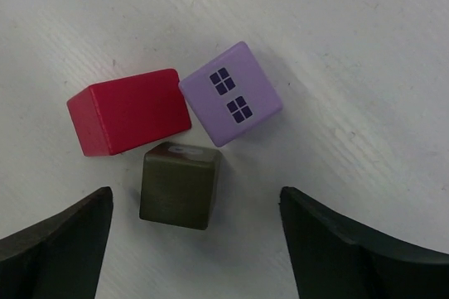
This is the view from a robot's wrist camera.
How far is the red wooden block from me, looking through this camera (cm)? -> 13.7 cm.
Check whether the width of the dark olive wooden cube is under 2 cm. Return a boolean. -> False
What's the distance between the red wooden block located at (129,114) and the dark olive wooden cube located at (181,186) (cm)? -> 3.7 cm.
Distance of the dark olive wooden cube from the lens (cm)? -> 13.1 cm.
